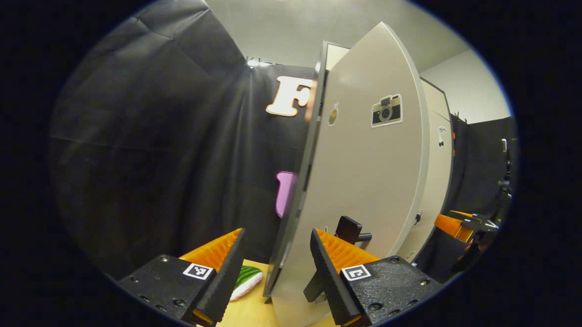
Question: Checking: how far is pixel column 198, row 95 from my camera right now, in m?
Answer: 0.460 m.

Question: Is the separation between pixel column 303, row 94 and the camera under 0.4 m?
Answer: Nope.

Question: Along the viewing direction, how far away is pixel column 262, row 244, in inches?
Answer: 31.6 in.

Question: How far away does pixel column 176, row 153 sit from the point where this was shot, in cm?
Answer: 42.6 cm.

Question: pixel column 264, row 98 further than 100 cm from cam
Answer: Nope.

